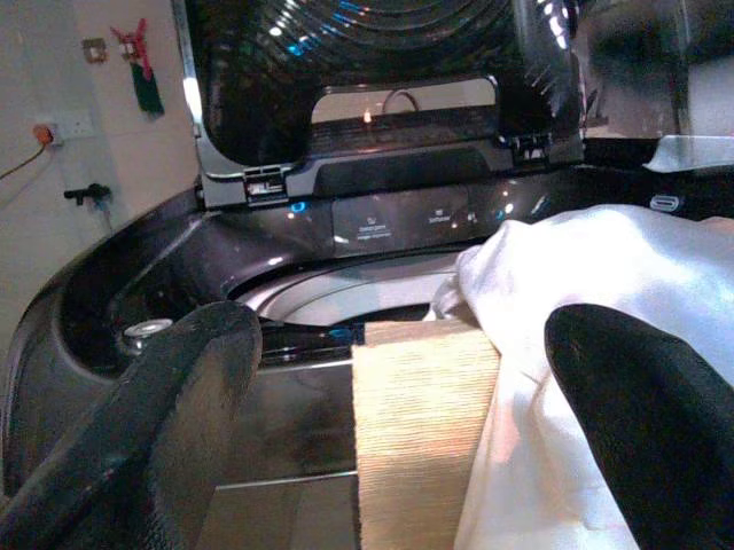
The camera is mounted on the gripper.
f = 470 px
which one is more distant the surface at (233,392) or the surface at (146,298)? the surface at (146,298)
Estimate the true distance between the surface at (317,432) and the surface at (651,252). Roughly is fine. 159 mm
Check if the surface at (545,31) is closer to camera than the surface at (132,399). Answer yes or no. no
